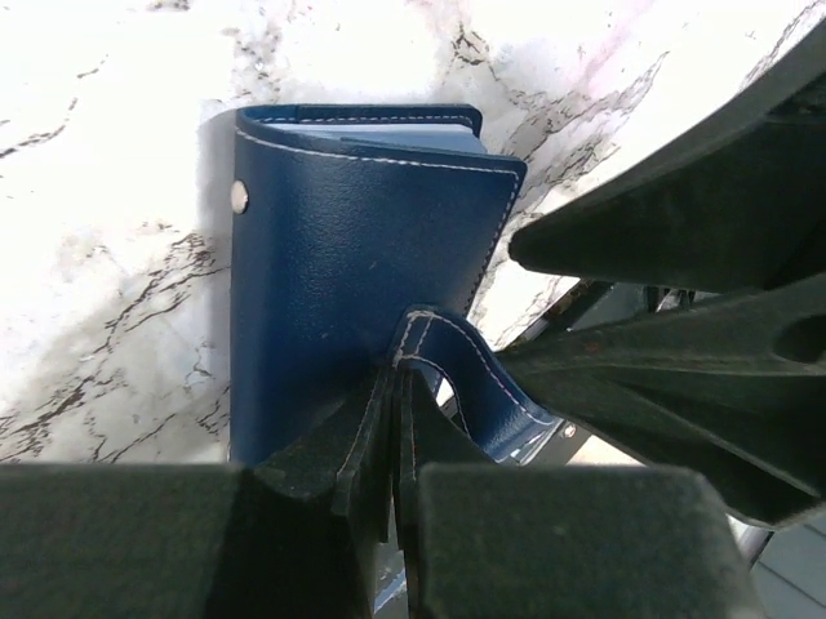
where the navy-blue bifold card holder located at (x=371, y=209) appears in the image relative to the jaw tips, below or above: Above.
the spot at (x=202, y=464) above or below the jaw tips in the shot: Below.
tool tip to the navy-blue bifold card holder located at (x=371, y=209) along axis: 0.7 centimeters.
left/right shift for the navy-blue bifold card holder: Left 0.3 centimeters.
